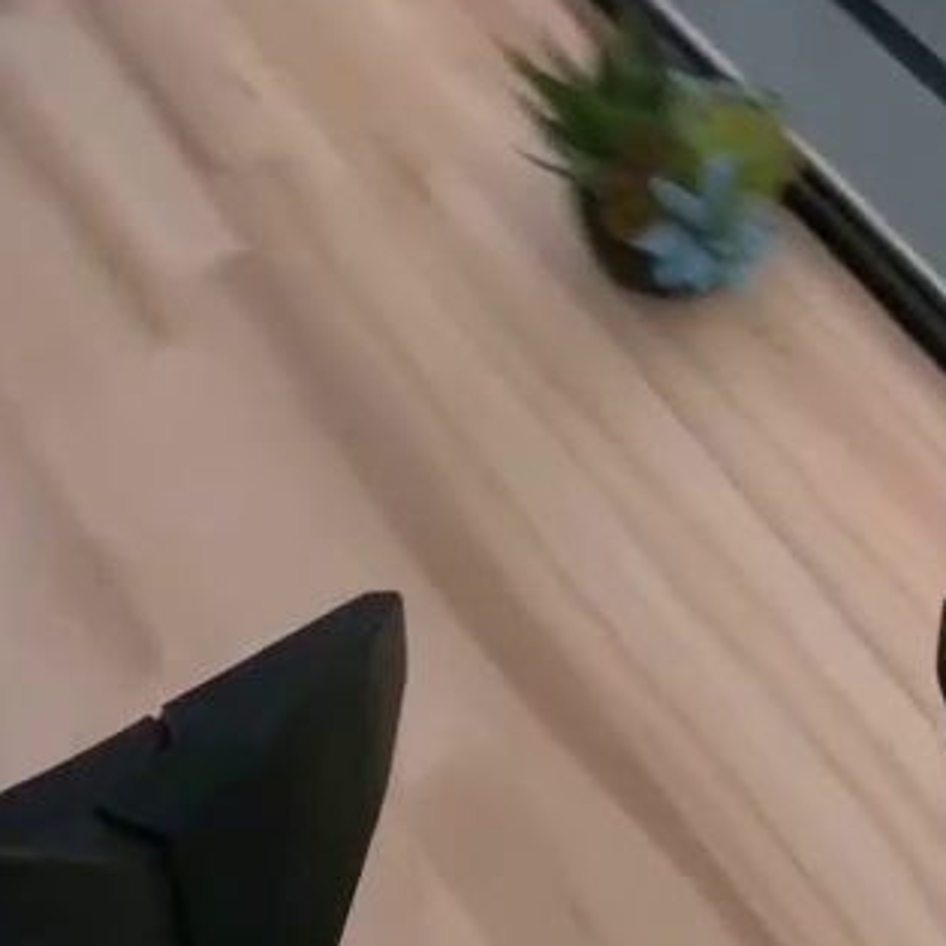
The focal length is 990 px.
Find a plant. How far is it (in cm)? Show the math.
Location: (670, 143)
Endpoints: (584, 63), (768, 246)
Apparent size = sqrt((768 - 584)^2 + (246 - 63)^2) = 260 px
Physical size ≈ 11.5 cm
Depth = focal length * physical size / apparent size = 990 * 11.5 / 260 = 43.8 cm
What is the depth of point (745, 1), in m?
1.875
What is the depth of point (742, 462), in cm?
48.2
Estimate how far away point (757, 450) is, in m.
0.485
